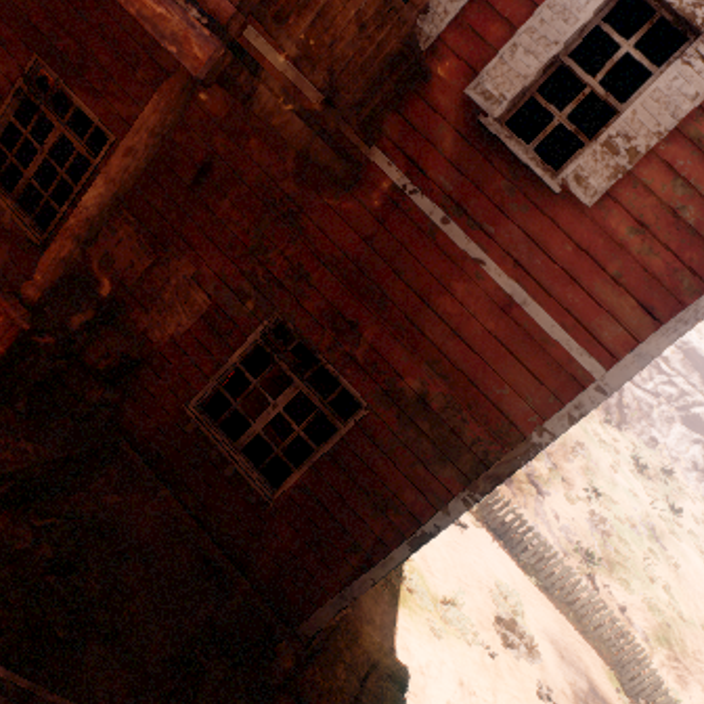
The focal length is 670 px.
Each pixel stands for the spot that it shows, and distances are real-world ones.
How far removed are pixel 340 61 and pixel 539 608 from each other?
676 inches

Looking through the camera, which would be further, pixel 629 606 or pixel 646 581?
pixel 646 581

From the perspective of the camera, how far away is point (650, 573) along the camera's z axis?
81.3 feet

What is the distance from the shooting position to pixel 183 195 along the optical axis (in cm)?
717

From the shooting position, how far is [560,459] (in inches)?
1082

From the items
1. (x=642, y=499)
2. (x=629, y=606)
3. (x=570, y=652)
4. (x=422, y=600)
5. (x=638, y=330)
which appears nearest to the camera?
(x=638, y=330)

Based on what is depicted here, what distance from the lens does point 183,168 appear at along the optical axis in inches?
282

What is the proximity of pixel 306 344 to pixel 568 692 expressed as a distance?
1277cm

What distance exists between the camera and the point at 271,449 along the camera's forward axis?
783 centimetres

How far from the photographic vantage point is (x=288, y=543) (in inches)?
275

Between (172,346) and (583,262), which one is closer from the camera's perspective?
(583,262)

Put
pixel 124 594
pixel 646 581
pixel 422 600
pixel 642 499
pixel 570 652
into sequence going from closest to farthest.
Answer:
pixel 124 594
pixel 422 600
pixel 570 652
pixel 646 581
pixel 642 499

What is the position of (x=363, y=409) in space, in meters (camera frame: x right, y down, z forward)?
(0.08, 0.61, 6.74)

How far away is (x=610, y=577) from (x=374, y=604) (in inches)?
588

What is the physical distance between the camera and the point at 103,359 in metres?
6.65

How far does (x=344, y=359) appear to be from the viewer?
6814 mm

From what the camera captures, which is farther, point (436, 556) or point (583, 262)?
point (436, 556)

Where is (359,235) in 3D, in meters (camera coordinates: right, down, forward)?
(0.02, -1.06, 6.75)

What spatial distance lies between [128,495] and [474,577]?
37.0ft

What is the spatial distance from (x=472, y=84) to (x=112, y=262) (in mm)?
4015

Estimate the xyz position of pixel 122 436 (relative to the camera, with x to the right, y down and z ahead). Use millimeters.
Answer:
(-2646, 987, 7335)

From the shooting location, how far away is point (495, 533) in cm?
2136

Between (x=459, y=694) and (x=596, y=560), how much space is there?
46.0 feet
